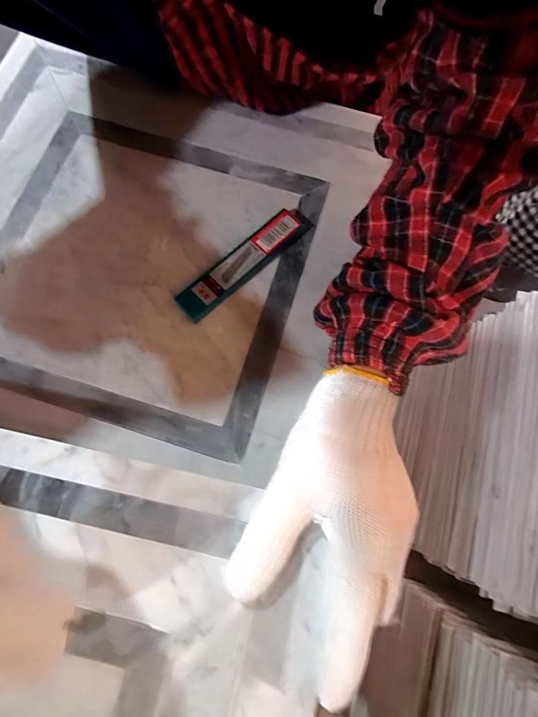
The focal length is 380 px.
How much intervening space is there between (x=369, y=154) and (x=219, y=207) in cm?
13.7

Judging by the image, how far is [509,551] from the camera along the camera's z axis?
427mm

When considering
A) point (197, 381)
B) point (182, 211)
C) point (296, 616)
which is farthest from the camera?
point (182, 211)

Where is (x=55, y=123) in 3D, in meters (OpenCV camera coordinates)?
(-0.185, -0.203, 0.324)

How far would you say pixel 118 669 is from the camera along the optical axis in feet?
0.638

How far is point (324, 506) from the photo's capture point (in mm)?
193

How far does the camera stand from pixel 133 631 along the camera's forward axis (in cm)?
19.9

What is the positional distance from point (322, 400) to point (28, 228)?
27.2 centimetres

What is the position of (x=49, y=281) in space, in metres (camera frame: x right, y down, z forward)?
(-0.168, -0.059, 0.287)

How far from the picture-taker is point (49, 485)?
0.218 m

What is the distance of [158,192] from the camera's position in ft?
1.021

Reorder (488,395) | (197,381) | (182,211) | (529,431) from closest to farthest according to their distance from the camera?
(197,381), (182,211), (529,431), (488,395)

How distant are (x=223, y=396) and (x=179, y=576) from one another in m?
0.112

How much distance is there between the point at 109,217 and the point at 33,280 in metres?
0.076

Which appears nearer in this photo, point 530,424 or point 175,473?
point 175,473

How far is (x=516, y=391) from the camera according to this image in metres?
0.503

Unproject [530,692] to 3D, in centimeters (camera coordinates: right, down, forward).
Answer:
(23.1, 29.4, 33.1)

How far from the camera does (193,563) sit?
0.682 ft

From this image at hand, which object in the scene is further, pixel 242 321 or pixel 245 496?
pixel 242 321

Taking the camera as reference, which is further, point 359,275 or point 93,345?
point 93,345

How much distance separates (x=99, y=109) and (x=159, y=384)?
256mm

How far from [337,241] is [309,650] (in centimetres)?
27.1

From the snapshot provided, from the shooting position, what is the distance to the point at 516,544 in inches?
16.52
